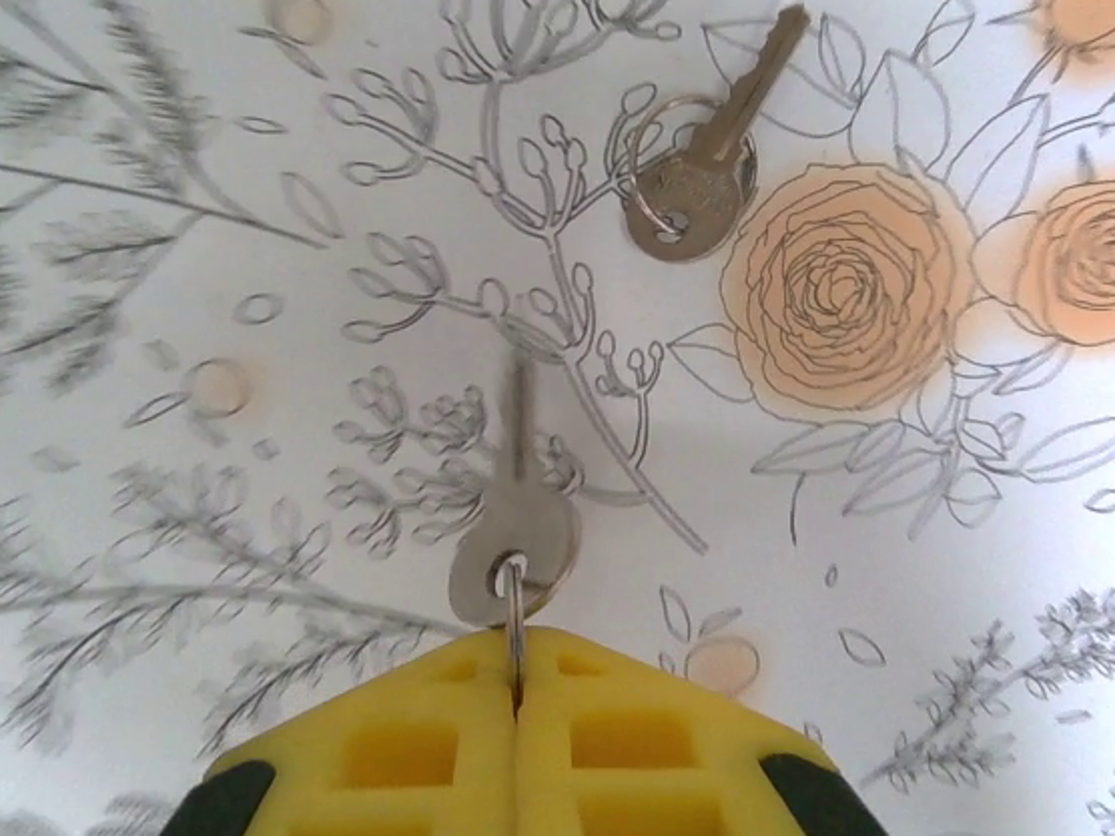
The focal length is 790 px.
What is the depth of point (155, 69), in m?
0.109
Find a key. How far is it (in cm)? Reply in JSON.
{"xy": [528, 524], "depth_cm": 12.5}
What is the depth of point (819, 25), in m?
0.113
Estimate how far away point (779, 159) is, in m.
0.116
